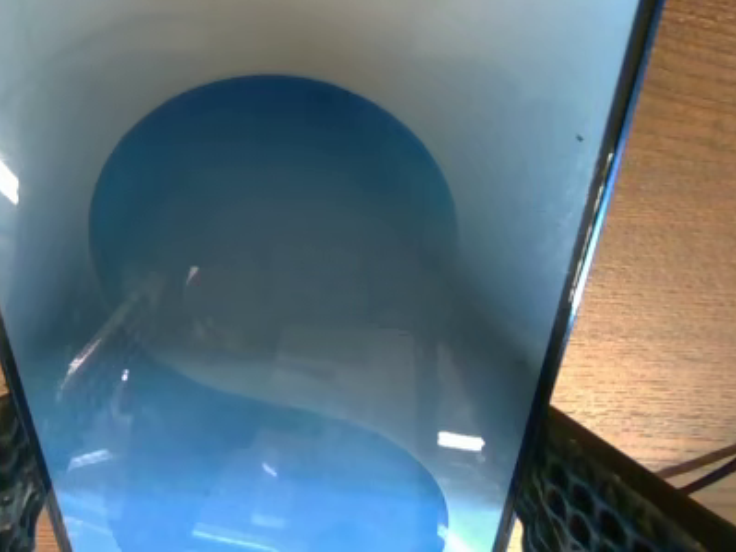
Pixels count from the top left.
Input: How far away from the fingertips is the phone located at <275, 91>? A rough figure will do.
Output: 6 centimeters
